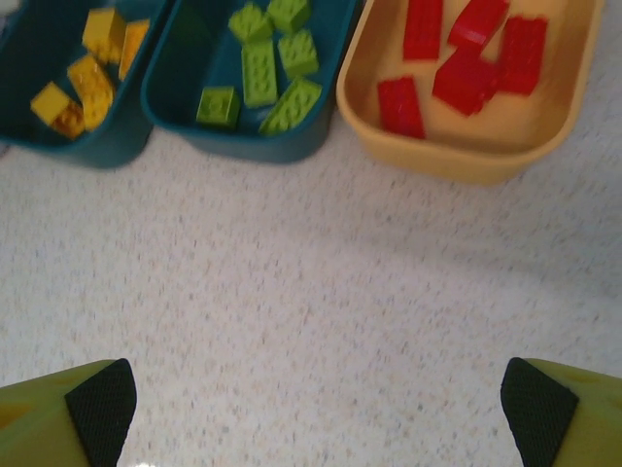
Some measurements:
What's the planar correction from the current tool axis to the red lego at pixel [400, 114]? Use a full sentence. To center the red lego at pixel [400, 114] on the tool axis, the gripper moves 7.1 cm right and 2.4 cm up.
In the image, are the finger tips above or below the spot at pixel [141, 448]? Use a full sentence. The finger tips appear above the spot at pixel [141, 448] in the image.
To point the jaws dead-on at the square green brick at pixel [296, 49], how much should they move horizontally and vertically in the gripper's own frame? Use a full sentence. To center the square green brick at pixel [296, 49] on the tool axis, the gripper moves 1.8 cm left and 7.3 cm up.
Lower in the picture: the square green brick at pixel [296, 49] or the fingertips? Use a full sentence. The fingertips are lower in the picture.
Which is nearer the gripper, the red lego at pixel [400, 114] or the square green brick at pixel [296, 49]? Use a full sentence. Of the square green brick at pixel [296, 49] and the red lego at pixel [400, 114], the manipulator's fingertips sit nearer to the red lego.
